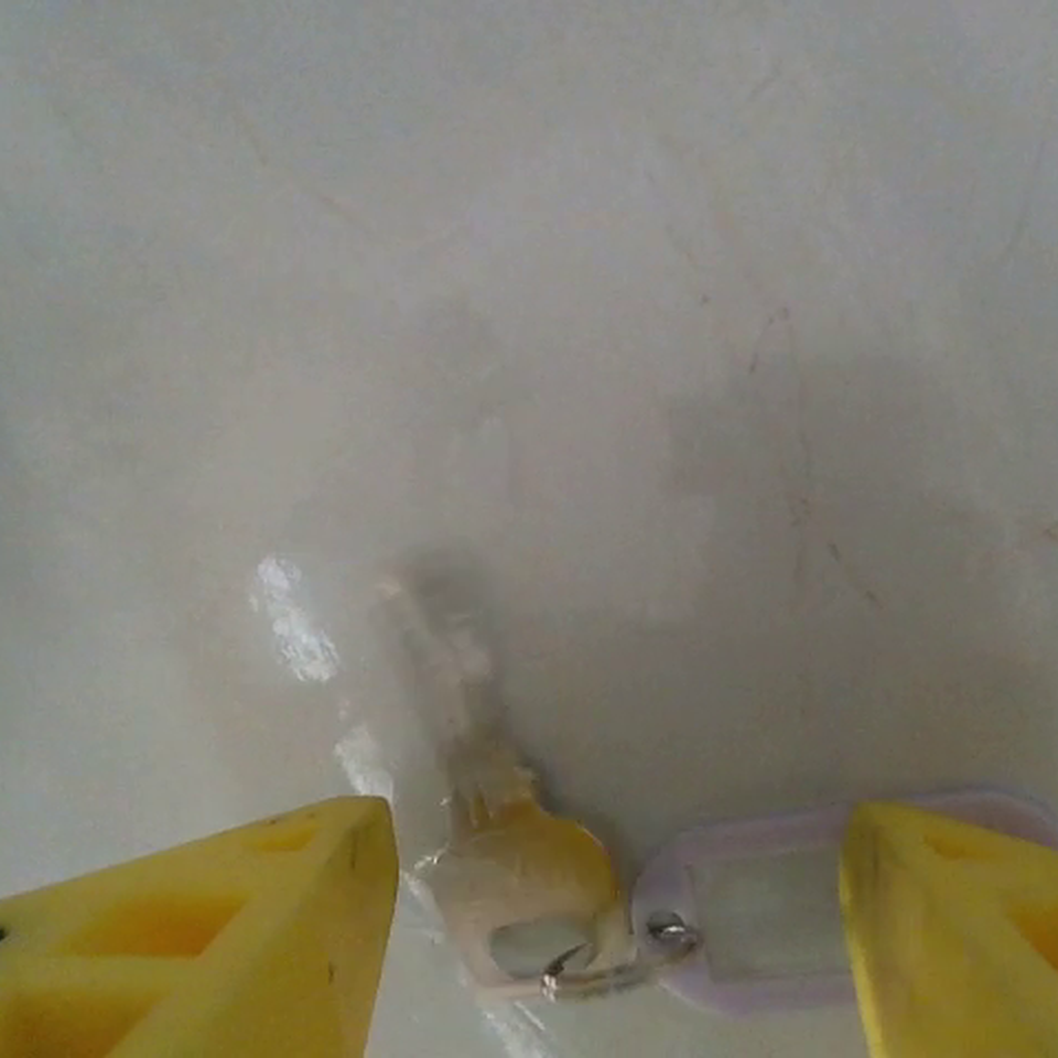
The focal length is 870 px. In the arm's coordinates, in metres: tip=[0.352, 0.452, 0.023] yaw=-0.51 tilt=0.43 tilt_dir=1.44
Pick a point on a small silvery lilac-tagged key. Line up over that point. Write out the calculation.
Small silvery lilac-tagged key: at (486, 849)
Spot straight below the gripper: (626, 819)
Error right in the picture ≈ -0.015 m
Error up in the picture ≈ -0.002 m
Picture right, in the arm's axes = (cos(yaw), sin(yaw)) = (cos(-0.51), sin(-0.51)) = (0.873, -0.488)
Picture up, in the arm's axes = (-sin(yaw), cos(yaw)) = (0.488, 0.873)
Move = error right × picture right + error up × picture up = -0.015 × (0.873, -0.488) + (-0.002) × (0.488, 0.873) = (-0.014, 0.006) m
New position = tip + move = (0.352, 0.452) + (-0.014, 0.006) = (0.338, 0.458) m
Distance to move = √((-0.014)² + 0.006²) = 0.015 m
Lined up before the move (within 0.02 m)? 0.015 < 0.02, so yes
